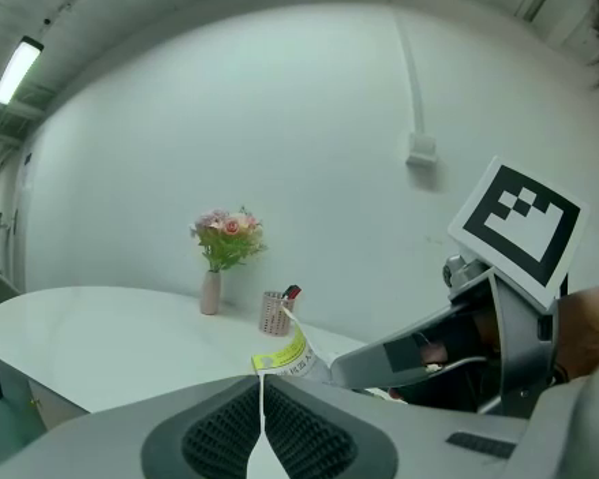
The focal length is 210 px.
**Question:** Hey, which is nearer the camera, the point at column 240, row 193 or the point at column 213, row 446?
**Answer:** Pretty sure it's the point at column 213, row 446.

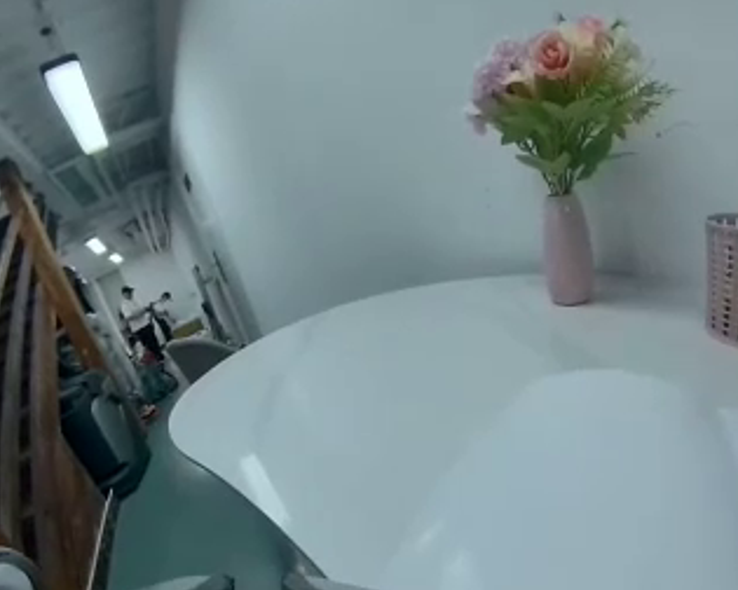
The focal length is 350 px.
**Question:** Hey, which is nearer the camera, the point at column 190, row 565 or the point at column 31, row 183?
**Answer:** Pretty sure it's the point at column 190, row 565.

